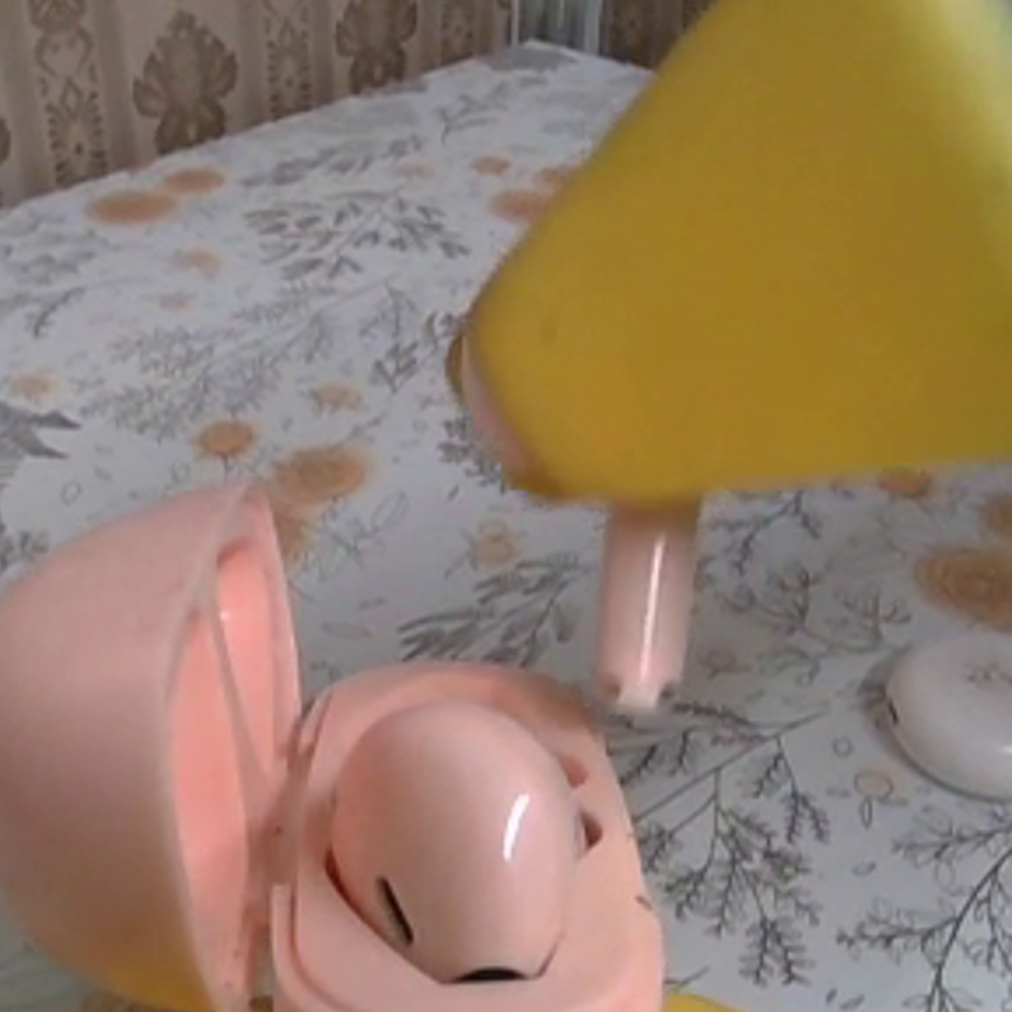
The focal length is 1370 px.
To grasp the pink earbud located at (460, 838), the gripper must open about 13mm.
